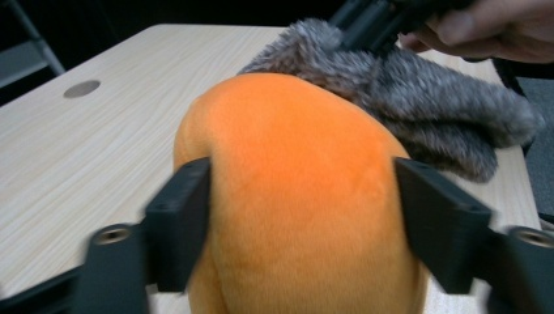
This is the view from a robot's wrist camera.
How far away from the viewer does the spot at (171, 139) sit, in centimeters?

The spot at (171, 139) sits about 28.9 cm away.

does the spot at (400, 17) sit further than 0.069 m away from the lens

Yes

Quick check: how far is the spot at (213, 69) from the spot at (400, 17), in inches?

12.0 in

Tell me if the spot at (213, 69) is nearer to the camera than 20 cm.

No

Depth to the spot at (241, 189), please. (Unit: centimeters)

It's roughly 8.1 cm from the lens.

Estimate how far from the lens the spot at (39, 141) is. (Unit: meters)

It's about 0.315 m away.

